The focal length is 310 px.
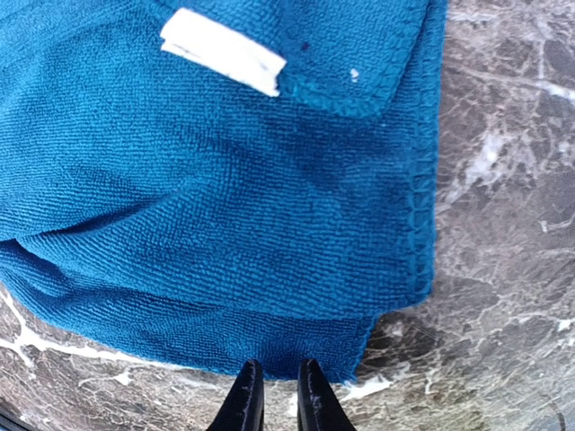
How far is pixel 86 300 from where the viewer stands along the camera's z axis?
3.54 inches

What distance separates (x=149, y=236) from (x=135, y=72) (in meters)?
0.045

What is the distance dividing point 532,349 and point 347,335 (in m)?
0.091

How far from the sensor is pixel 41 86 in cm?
7.3

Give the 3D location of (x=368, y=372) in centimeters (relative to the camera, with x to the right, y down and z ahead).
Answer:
(3.3, 5.7, 10.0)

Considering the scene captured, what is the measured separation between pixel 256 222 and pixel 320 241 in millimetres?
16

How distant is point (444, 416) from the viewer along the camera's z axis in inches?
4.21

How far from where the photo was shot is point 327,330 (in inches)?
3.62

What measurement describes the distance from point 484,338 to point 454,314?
0.022 meters

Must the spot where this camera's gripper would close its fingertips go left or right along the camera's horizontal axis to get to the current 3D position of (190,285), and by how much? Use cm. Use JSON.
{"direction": "left", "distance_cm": 2.2}

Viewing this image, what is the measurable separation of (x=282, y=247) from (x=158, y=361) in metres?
0.068

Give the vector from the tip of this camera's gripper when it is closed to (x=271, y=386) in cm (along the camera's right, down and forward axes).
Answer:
(-0.3, 1.2, 1.1)

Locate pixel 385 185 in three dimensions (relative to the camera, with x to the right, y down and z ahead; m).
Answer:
(0.023, -0.007, 0.065)

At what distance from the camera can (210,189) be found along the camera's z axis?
0.248 ft

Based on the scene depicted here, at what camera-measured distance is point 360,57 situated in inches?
2.51

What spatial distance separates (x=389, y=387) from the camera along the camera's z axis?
0.334 feet

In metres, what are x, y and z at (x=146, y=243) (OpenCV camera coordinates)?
(-0.034, 0.007, 0.075)

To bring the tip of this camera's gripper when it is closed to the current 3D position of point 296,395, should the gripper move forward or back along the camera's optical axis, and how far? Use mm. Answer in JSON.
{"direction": "back", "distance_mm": 23}

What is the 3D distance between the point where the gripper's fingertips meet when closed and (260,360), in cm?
0.8

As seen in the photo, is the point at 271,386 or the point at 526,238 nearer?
the point at 526,238

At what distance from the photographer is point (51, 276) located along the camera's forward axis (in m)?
0.091

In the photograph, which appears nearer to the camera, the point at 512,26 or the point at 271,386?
the point at 512,26

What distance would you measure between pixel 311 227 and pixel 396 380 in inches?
3.02

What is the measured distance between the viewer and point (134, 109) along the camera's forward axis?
75 millimetres
